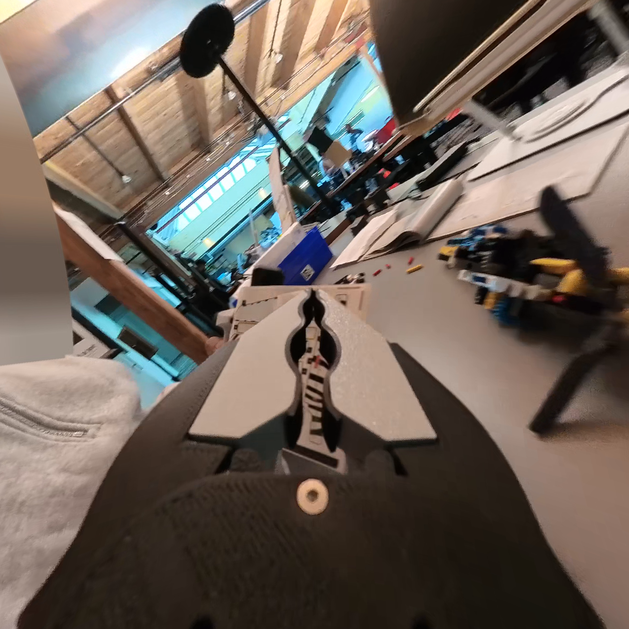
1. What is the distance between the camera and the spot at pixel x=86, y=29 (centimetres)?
I'd say 174.6 cm.
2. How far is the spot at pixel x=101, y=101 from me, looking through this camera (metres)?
About 3.242 m.
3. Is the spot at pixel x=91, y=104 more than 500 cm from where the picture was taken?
No.
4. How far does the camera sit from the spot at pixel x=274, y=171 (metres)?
The camera is 1.514 m from the spot at pixel x=274, y=171.
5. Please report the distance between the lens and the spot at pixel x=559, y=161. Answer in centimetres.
Its depth is about 31.3 cm.
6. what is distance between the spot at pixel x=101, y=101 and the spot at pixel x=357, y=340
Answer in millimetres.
Around 4872 mm.
